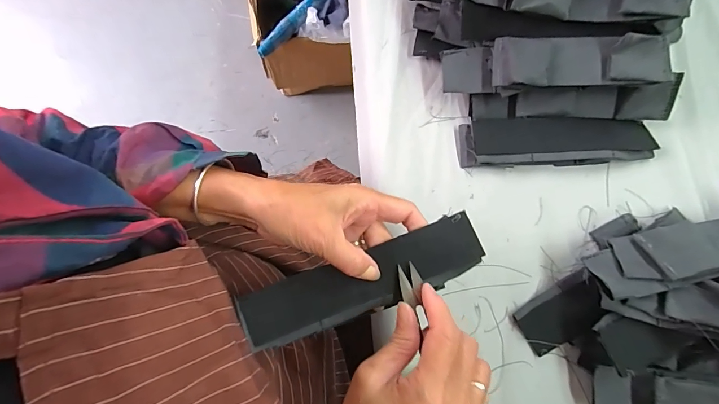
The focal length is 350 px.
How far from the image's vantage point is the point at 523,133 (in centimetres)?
35.7

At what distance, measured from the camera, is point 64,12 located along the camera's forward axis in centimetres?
134.2

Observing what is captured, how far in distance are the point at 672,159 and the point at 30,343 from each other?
1.719ft

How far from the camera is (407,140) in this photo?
0.38 m

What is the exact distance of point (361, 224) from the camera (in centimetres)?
27.3

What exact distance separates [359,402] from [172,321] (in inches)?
4.86

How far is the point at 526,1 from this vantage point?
12.27 inches

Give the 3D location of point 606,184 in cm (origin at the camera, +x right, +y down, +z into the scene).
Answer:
(25.5, -1.8, 36.3)

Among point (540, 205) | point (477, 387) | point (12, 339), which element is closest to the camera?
point (12, 339)

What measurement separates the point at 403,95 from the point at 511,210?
165 millimetres

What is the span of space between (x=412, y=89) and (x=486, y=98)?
7.8cm

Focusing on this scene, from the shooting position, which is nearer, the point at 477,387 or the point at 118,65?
the point at 477,387

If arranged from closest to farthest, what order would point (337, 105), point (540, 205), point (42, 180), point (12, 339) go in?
point (12, 339) < point (42, 180) < point (540, 205) < point (337, 105)

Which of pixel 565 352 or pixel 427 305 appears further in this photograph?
pixel 565 352

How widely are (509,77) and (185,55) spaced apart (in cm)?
119.1

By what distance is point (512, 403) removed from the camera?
0.32 metres

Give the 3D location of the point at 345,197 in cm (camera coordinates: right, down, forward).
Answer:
(-1.0, -0.3, 25.1)

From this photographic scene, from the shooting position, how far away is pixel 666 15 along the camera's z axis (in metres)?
0.30

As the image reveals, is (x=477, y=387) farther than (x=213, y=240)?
No

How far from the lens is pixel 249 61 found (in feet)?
3.94

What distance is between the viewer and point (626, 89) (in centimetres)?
34.0

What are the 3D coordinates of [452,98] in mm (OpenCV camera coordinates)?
(100, -112, 381)

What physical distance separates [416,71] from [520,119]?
0.12 metres
